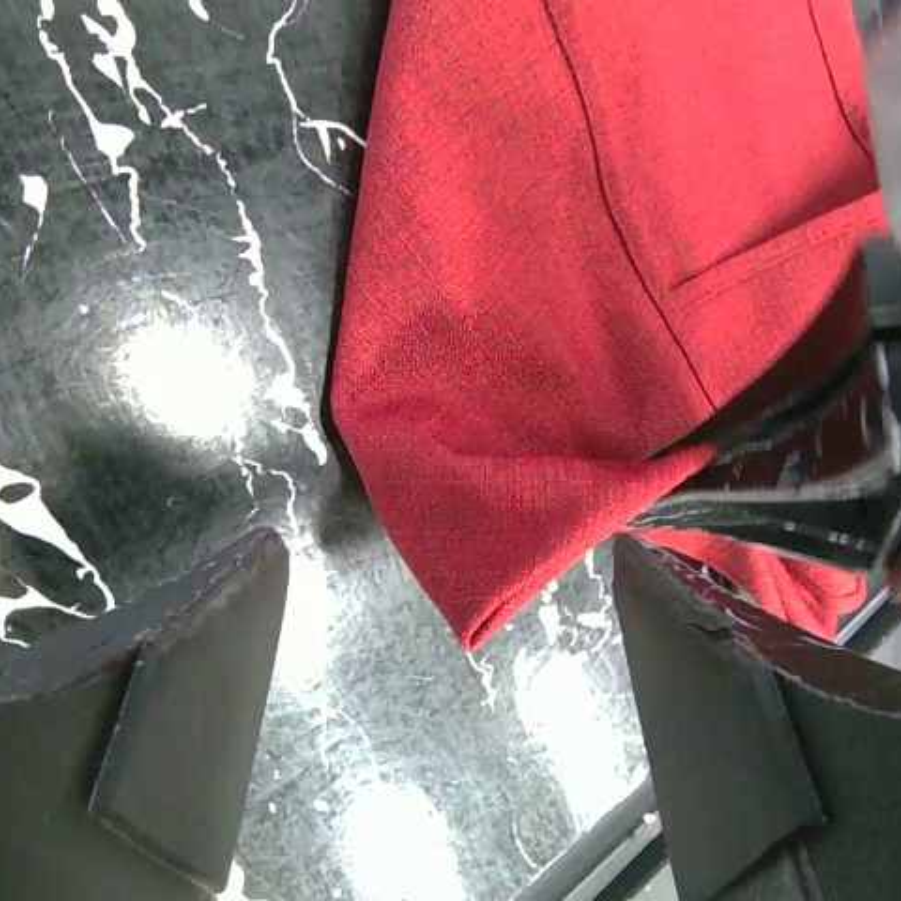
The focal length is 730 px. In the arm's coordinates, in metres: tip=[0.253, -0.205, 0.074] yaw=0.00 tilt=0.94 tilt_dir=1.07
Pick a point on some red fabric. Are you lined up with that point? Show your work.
Red fabric: pixel (618, 205)
Where the gripper would land if it went straight down: (328, 510)
Offset right in the image ≈ 0.095 m
Offset up in the image ≈ 0.094 m
Image right, in the arm's axes = (cos(yaw), sin(yaw)) = (cos(0.00), sin(0.00)) = (1.000, 0.000)
Image up, in the arm's axes = (-sin(yaw), cos(yaw)) = (0.000, 1.000)
Move = offset right * image right + offset up * image up = 0.095 * (1.000, 0.000) + 0.094 * (0.000, 1.000) = (0.095, 0.094) m
Target = tip + move = (0.253, -0.205) + (0.095, 0.094) = (0.348, -0.111) m
Length of the move = sqrt(0.095^2 + 0.094^2) = 0.134 m
Lined up (within 0.02 m)? 0.134 >= 0.02, so no
